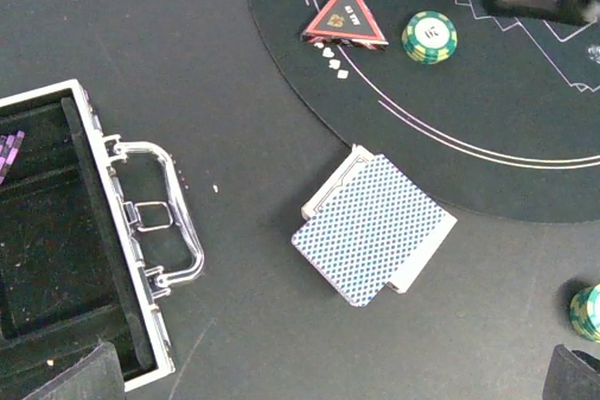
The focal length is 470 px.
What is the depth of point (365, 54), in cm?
37.4
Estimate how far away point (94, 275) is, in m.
0.308
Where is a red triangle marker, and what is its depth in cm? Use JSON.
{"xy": [344, 21], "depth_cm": 36.7}
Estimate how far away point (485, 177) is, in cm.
35.9
